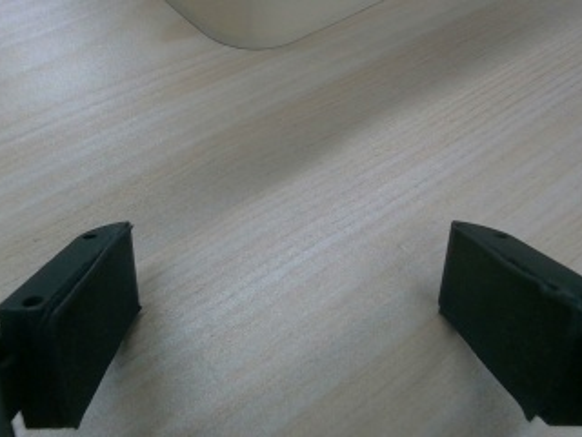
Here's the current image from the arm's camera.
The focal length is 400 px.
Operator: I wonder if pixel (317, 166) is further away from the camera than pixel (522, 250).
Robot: Yes.
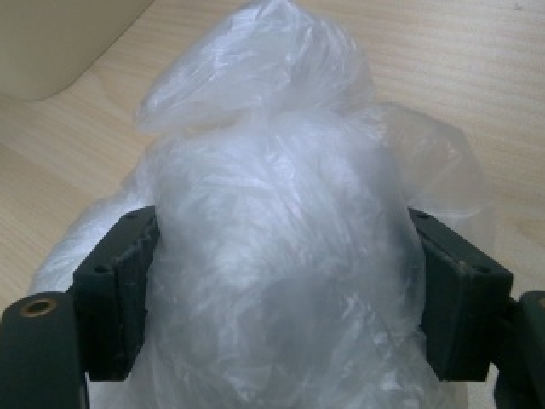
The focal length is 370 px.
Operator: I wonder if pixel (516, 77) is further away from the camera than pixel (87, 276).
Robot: Yes.
